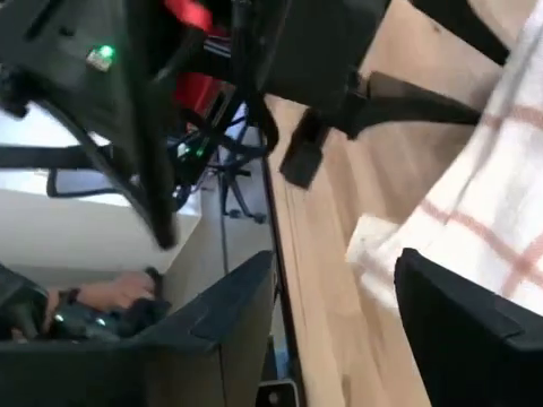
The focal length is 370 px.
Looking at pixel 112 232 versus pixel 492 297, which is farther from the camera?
pixel 112 232

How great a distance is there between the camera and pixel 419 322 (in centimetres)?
8.5

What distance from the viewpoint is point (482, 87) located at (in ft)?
0.70

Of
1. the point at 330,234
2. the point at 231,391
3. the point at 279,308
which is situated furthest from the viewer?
the point at 279,308

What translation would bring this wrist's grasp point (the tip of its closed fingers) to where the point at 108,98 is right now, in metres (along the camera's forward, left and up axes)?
(0.047, 0.086, 0.061)

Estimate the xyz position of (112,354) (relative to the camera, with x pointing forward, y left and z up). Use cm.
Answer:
(3.5, 1.4, -1.4)

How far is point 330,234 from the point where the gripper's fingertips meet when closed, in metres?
0.22

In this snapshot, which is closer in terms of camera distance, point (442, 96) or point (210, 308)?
point (210, 308)

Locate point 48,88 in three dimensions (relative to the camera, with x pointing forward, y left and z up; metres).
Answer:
(0.166, 0.096, 0.049)

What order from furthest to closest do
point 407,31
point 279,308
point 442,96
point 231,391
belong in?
point 279,308, point 407,31, point 442,96, point 231,391

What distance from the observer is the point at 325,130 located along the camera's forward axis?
0.21 meters

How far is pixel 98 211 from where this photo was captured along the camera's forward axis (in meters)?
2.98

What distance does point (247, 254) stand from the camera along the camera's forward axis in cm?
227.0

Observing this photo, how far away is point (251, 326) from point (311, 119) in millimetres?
159

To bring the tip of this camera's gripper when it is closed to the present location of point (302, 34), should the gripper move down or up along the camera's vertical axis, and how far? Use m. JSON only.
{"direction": "up", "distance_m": 0.079}

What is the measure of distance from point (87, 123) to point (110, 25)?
0.152 ft

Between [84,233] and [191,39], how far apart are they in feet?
10.62

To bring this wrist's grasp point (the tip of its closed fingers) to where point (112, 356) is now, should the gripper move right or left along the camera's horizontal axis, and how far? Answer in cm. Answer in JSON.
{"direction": "left", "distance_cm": 3.5}

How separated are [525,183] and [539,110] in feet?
0.12

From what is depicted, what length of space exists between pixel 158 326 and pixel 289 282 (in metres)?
0.32

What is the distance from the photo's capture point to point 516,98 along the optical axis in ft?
0.56

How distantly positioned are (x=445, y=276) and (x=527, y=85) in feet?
0.46

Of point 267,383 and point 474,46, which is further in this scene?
point 267,383

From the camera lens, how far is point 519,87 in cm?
16.9

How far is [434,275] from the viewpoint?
0.269ft

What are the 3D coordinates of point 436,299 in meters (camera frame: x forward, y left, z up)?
(0.077, -0.036, -0.021)

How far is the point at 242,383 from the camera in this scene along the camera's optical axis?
0.07m
